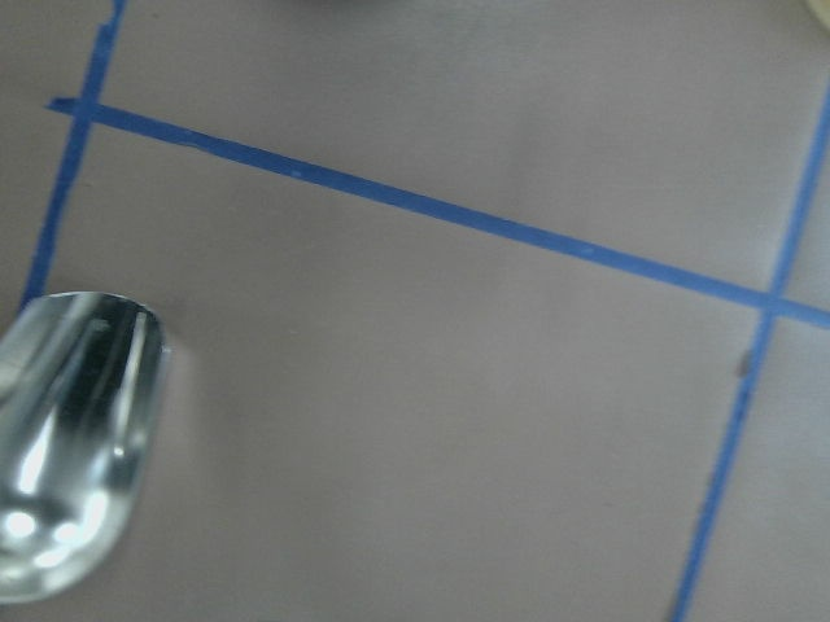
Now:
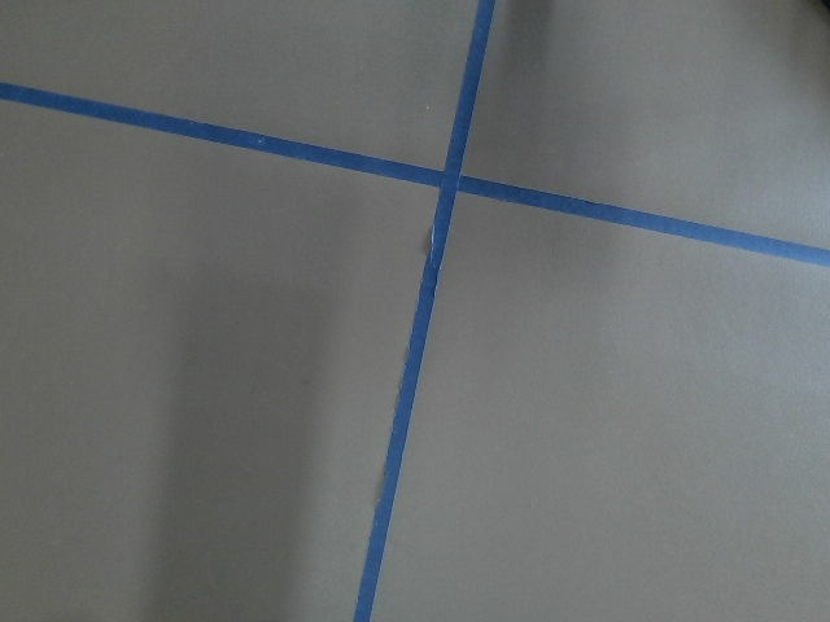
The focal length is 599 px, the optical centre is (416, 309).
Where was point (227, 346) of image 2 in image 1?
[540, 464]
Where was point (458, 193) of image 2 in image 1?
[778, 317]
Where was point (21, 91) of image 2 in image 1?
[341, 179]
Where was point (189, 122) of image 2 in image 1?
[519, 226]
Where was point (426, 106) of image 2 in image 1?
[755, 226]
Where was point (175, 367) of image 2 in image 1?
[486, 484]
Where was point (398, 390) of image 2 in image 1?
[705, 514]
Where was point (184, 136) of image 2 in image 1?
[512, 241]
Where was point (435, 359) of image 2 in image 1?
[742, 484]
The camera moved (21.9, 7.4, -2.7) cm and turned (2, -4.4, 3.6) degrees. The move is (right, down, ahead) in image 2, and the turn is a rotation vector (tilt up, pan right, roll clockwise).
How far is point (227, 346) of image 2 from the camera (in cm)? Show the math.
In image 1: (540, 464)
Lens distortion: small
Corrected for the turn = (540, 464) rotated by (-2, 4.4, -3.6) degrees = (601, 480)
Shift in x = 601 - 227 = 374 px
Pixels from centre = 601 - 416 = 185 px
Depth = (focal length × move right - pixels from centre × move ahead) / shift = (599 × 21.9 - 185 × (-2.7)) / 374 = (13118.1 - (-499.5)) / 374 = 13617.6 / 374 = 36.4 cm
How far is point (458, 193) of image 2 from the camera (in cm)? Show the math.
In image 1: (778, 317)
Lens distortion: small
Corrected for the turn = (778, 317) rotated by (-2, 4.4, -3.6) degrees = (845, 313)
Shift in x = 845 - 458 = 387 px
Pixels from centre = 845 - 416 = 429 px
Depth = (focal length × move right - pixels from centre × move ahead) / shift = (599 × 21.9 - 429 × (-2.7)) / 387 = (13118.1 - (-1158.3)) / 387 = 14276.4 / 387 = 36.9 cm
